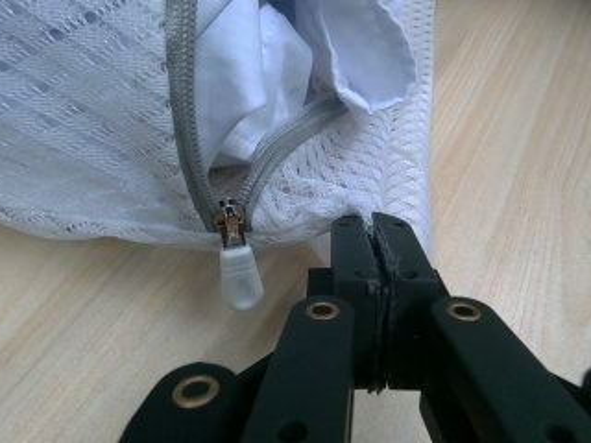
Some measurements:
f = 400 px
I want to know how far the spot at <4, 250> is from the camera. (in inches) 5.3 in
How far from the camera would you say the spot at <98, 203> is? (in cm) 10.5 cm
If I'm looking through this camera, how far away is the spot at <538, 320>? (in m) 0.131 m
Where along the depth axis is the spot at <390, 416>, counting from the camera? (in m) 0.115 m
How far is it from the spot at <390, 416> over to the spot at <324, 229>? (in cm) 5.9 cm
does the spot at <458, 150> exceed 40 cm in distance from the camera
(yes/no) no
